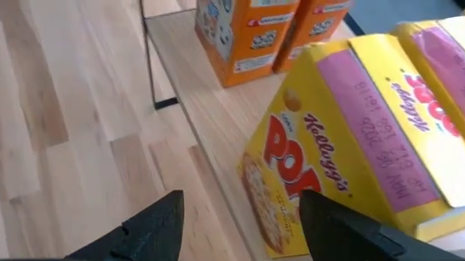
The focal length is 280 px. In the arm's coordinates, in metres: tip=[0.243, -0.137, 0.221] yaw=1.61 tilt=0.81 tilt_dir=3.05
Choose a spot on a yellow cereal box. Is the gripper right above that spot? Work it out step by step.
Yellow cereal box: at (348, 135)
Spot straight below the gripper: (201, 255)
Gap right in the image ≈ 0.027 m
Gap up in the image ≈ 0.013 m
Image right, in the arm's axes = (cos(yaw), sin(yaw)) = (cos(1.61), sin(1.61)) = (-0.039, 0.999)
Image up, in the arm's axes = (-sin(yaw), cos(yaw)) = (-0.999, -0.039)
Move = gap right × image right + gap up × image up = 0.027 × (-0.039, 0.999) + 0.013 × (-0.999, -0.039) = (-0.014, 0.026) m
New position = tip + move = (0.243, -0.137) + (-0.014, 0.026) = (0.229, -0.111) m
Length of the move = √((-0.014)² + 0.026²) = 0.030 m
Lined up (within 0.02 m)? 0.030 ≥ 0.02, so no
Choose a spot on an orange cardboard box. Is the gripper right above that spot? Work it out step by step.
Orange cardboard box: at (241, 26)
Spot straight below the gripper: (201, 255)
Gap right in the image ≈ 0.006 m
Gap up in the image ≈ 0.118 m
Image right, in the arm's axes = (cos(yaw), sin(yaw)) = (cos(1.61), sin(1.61)) = (-0.039, 0.999)
Image up, in the arm's axes = (-sin(yaw), cos(yaw)) = (-0.999, -0.039)
Move = gap right × image right + gap up × image up = 0.006 × (-0.039, 0.999) + 0.118 × (-0.999, -0.039) = (-0.118, 0.001) m
New position = tip + move = (0.243, -0.137) + (-0.118, 0.001) = (0.125, -0.136) m
Length of the move = √((-0.118)² + 0.001²) = 0.118 m
Lined up (within 0.02 m)? 0.118 ≥ 0.02, so no
